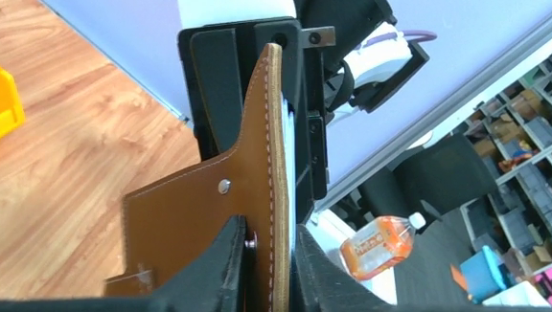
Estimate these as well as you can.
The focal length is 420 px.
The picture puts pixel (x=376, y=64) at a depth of 17.8 inches.
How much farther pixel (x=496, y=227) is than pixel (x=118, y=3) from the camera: 150.6 inches.
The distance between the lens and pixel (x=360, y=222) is 104.8 inches.
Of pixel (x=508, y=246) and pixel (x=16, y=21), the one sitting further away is pixel (x=508, y=246).
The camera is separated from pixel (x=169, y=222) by 7.1 inches.
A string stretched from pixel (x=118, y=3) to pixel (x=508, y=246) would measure 185.6 inches.
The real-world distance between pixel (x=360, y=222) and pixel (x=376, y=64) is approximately 91.1 inches.
